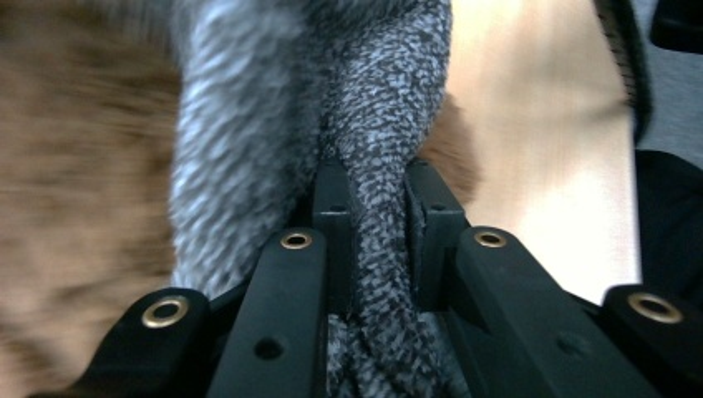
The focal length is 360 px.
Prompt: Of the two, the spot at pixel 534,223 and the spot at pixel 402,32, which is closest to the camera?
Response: The spot at pixel 402,32.

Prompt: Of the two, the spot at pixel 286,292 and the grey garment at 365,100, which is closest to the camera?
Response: The spot at pixel 286,292.

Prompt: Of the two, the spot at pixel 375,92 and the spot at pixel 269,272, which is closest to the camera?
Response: The spot at pixel 269,272.

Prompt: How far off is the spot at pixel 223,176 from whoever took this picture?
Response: 8.0cm.

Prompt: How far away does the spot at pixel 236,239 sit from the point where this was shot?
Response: 8.0cm.

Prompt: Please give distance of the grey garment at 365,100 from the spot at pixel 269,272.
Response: 5.5cm.

